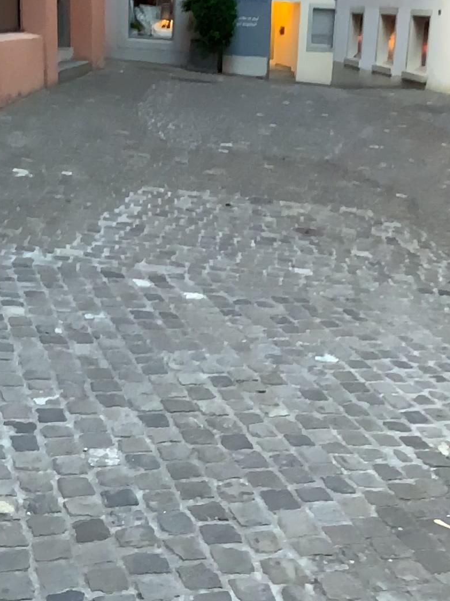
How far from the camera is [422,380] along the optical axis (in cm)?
346

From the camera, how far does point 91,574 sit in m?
2.04

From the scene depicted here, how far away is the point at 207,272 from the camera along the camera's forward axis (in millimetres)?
4385

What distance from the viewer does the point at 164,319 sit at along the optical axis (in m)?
3.68

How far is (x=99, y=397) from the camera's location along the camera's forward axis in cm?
290

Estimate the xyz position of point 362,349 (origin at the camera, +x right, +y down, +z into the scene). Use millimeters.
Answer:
(550, 197, 3669)

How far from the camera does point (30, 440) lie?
8.44 ft

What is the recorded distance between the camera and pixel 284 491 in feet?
8.24

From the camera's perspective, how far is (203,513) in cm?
235

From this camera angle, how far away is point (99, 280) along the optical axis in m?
4.03
